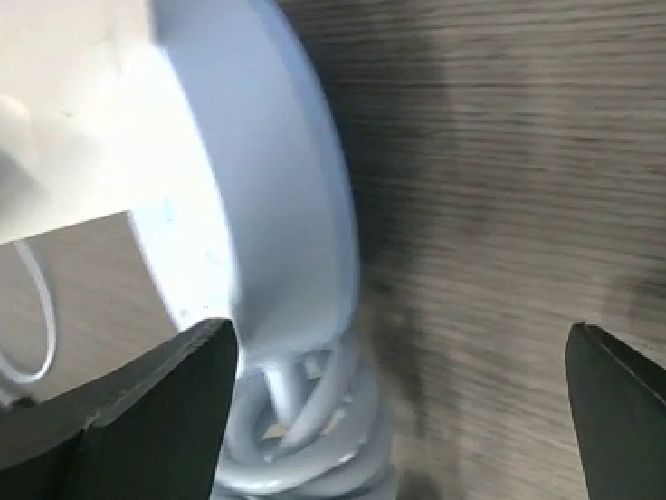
What's the depth to the spot at <37, 221>?
Answer:
about 15.0 cm
What's the depth to the spot at <53, 307>?
Answer:
about 40.0 cm
What's the depth to the spot at <663, 2>?
Answer:
about 12.4 cm
